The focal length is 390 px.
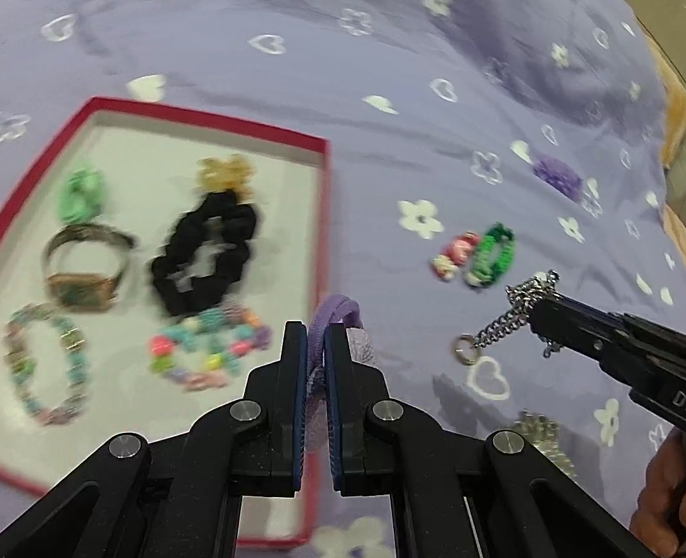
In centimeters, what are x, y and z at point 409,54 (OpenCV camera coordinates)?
(9.7, -30.3, 46.9)

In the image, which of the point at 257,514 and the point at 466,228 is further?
the point at 466,228

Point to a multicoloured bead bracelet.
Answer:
(205, 348)

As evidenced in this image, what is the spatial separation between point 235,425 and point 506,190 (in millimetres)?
424

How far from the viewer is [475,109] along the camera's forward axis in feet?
1.609

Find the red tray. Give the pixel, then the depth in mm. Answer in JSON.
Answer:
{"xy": [318, 209], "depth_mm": 282}

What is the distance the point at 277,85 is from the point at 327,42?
0.116 metres

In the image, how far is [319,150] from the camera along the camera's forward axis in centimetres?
31.5

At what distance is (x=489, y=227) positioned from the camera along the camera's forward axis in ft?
1.203

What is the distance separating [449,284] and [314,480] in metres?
0.194

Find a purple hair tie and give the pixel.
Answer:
(339,311)

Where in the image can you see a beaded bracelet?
[43,364]

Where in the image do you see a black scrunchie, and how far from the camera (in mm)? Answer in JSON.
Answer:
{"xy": [205, 256], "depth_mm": 236}

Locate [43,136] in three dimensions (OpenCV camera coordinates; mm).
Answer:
(-242, -109, 232)

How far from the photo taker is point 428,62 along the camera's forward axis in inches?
18.91

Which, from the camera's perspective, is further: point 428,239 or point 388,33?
point 388,33

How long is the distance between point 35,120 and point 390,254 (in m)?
0.321

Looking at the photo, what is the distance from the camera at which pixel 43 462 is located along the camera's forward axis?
0.457 ft

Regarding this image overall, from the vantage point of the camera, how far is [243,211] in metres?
0.238

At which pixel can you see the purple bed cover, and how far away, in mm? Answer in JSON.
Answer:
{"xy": [331, 8], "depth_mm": 419}

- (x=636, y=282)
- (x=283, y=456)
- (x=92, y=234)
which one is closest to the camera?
(x=283, y=456)

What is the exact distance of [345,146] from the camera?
0.350m

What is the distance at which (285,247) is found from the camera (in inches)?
10.61
